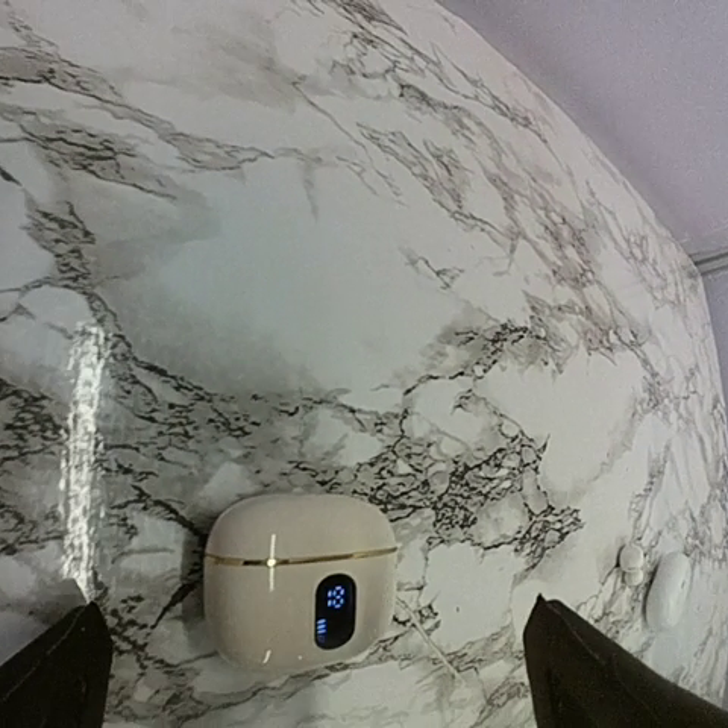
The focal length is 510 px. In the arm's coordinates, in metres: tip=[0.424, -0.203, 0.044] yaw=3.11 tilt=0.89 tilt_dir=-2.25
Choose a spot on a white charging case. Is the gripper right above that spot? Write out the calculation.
White charging case: at (298, 564)
Going straight down, the gripper lands at: (279, 626)
Offset right in the picture ~ 0.005 m
Offset up in the picture ~ 0.014 m
Picture right, in the arm's axes = (cos(yaw), sin(yaw)) = (cos(3.11), sin(3.11)) = (-1.000, 0.032)
Picture up, in the arm's axes = (-sin(yaw), cos(yaw)) = (-0.032, -1.000)
Move = offset right * picture right + offset up * picture up = 0.005 * (-1.000, 0.032) + 0.014 * (-0.032, -1.000) = (-0.005, -0.014) m
Goal = tip + move = (0.424, -0.203) + (-0.005, -0.014) = (0.419, -0.217) m
Distance to move = sqrt((-0.005)**2 + (-0.014)**2) = 0.015 m
Lined up (within 0.02 m)? 0.015 < 0.02, so yes
